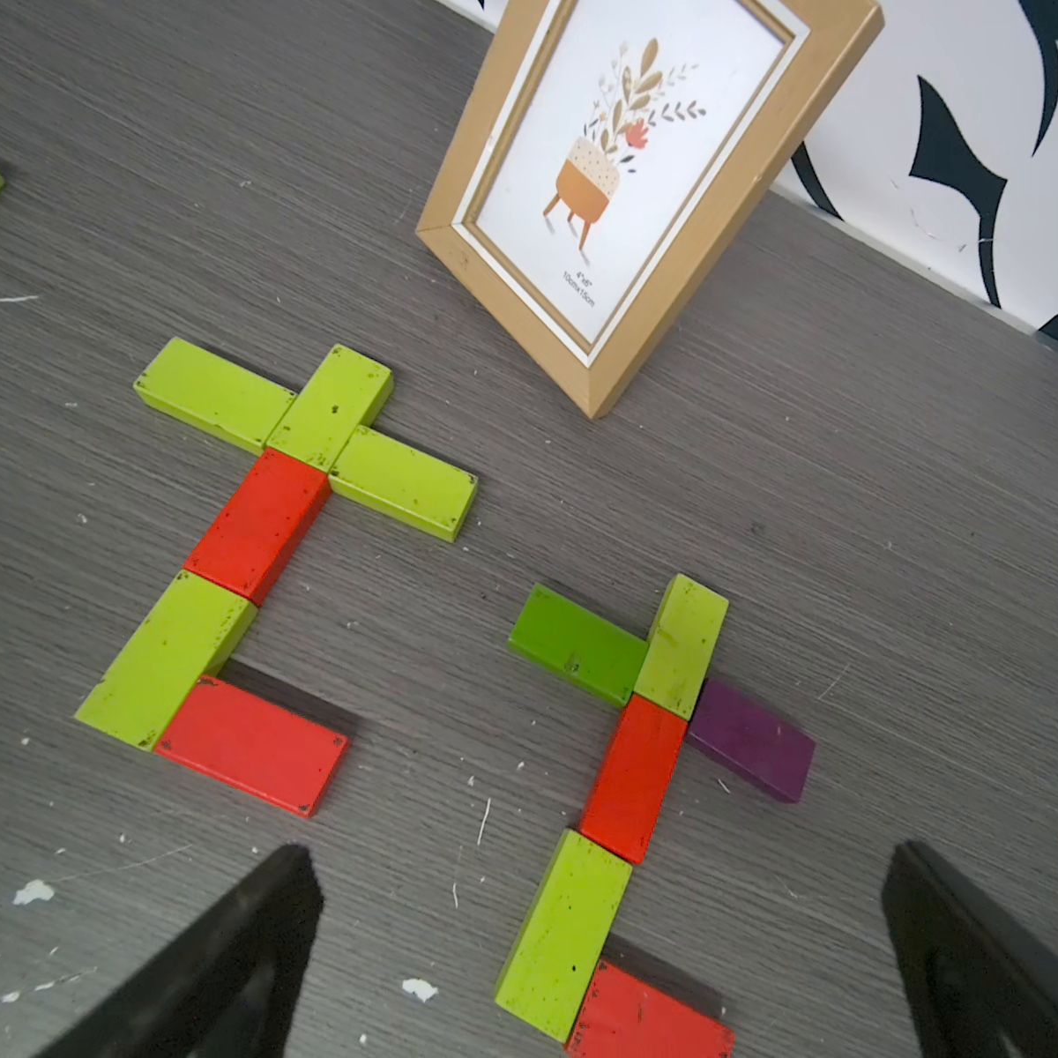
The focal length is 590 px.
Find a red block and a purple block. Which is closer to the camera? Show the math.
Red block: at (241, 740), depth ≈ 22.3 cm
Purple block: at (734, 733), depth ≈ 26.9 cm
Comparison: 22.3 < 26.9
Answer: red block
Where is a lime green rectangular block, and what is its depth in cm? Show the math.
Pixel: (558, 945)
Edges: (525, 920), (601, 950)
Size in the image = √((601 - 525)² + (950 - 920)²) = 82 px
Actual size ≈ 3.1 cm
Depth = focal length · actual size / size in the image = 590 · 3.1 / 82 = 22.3 cm
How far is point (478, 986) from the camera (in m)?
0.224
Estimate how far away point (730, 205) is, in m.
0.245
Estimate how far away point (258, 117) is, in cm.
35.5
